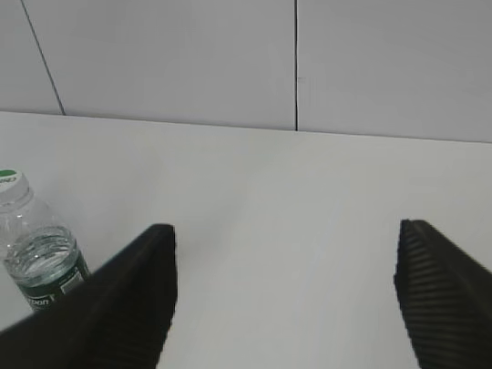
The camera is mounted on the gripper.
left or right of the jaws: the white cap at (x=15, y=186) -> left
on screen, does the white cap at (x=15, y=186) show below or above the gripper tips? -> Above.
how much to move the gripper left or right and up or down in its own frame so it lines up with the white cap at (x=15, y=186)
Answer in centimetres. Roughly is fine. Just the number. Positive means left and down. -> [21, 9]
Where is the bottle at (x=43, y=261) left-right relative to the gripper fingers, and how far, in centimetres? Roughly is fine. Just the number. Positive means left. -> 21
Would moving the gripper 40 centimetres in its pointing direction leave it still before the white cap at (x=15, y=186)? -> No.
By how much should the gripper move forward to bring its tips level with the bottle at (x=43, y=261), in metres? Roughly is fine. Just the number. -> 0.23
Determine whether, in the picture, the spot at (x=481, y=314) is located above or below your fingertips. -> Below.
